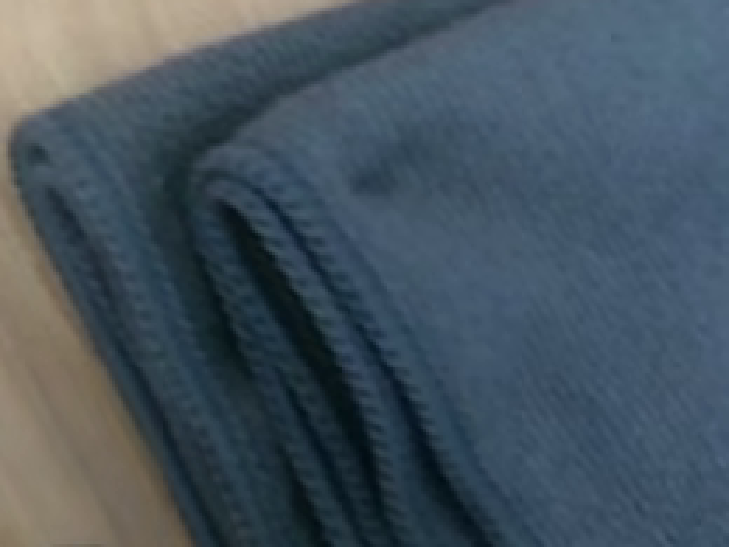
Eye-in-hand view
Q: Estimate, in the real 3D scene, the distance from the spot at pixel column 82, row 158 to the spot at pixel column 57, row 405.
A: 1.2 inches.
Q: Estimate the camera's range to the spot at pixel column 194, row 307.
A: 5.6 inches.
Q: the camera and the spot at pixel column 315, row 388 less than 2.3 inches apart? (Y/N)
A: N.
